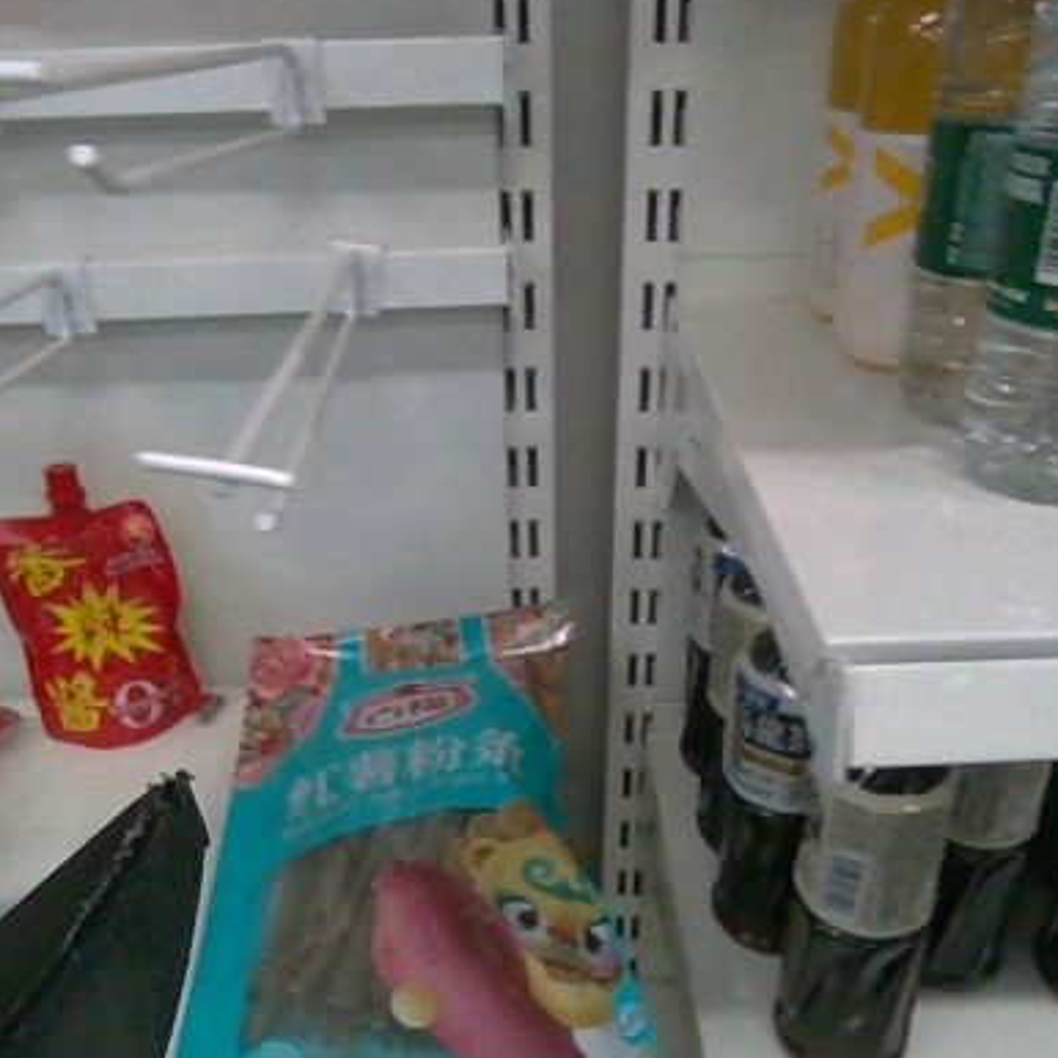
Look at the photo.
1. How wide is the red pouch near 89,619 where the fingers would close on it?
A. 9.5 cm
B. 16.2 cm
A.
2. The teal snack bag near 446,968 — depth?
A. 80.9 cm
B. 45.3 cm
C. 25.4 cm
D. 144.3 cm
B.
